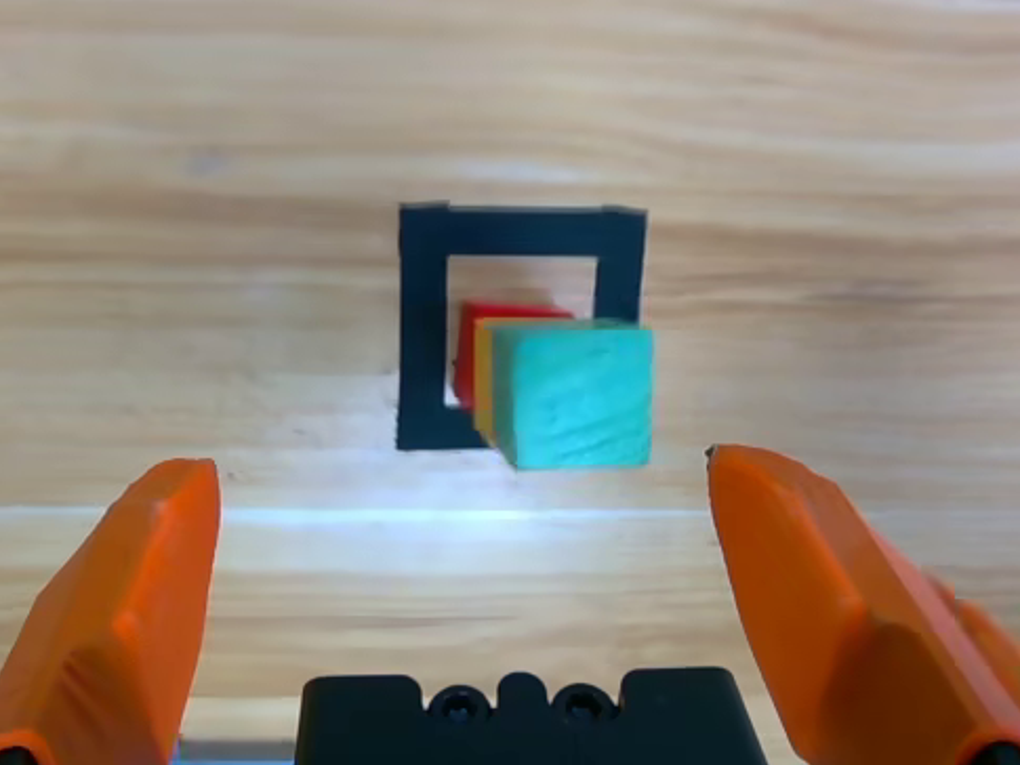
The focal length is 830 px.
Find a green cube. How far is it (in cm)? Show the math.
Position in the image: (568, 379)
Edge pixels: (573, 320), (573, 467)
Apparent size = 467 - 320 = 147 px
Actual size ≈ 4.2 cm
Distance = focal length · actual size / apparent size = 830 · 4.2 / 147 = 23.7 cm
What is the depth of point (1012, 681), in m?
0.087
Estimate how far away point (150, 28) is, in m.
0.318
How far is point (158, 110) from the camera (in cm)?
32.5
